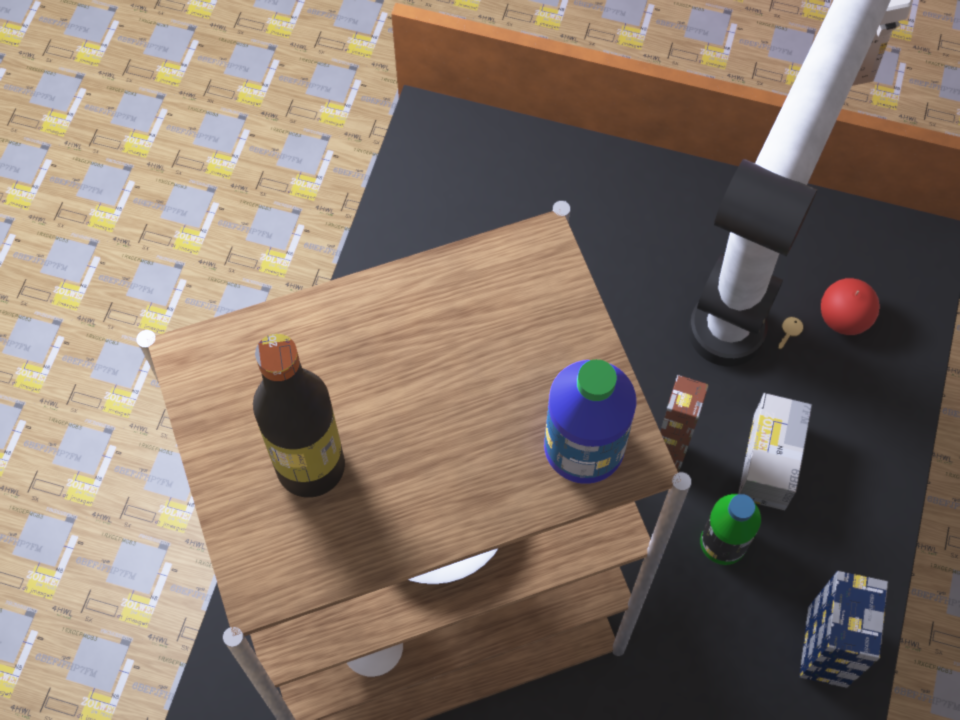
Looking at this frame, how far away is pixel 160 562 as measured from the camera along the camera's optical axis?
2.586m

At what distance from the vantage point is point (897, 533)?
6.147ft

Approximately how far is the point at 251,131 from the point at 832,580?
1700 mm

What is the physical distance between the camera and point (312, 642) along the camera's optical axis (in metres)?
1.391

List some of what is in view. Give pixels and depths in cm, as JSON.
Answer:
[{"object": "box", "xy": [844, 629], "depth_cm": 165.7}]

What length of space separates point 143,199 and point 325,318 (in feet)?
5.578

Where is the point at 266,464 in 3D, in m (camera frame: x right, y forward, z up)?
(-0.184, 1.249, -0.090)

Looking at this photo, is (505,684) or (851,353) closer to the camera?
(505,684)

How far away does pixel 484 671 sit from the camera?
1.789 meters

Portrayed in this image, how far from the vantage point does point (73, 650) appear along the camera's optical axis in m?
2.521

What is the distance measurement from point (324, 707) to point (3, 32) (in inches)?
79.61

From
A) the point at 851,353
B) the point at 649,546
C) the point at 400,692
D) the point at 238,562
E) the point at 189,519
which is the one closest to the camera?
the point at 238,562

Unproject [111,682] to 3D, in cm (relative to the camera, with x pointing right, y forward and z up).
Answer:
(-63.5, 249.8, -55.6)

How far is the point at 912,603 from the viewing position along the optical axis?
255.6 cm

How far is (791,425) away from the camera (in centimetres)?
185.6

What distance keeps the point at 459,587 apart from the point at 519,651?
1.364 ft

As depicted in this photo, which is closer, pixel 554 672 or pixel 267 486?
pixel 267 486

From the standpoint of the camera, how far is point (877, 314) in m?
1.954
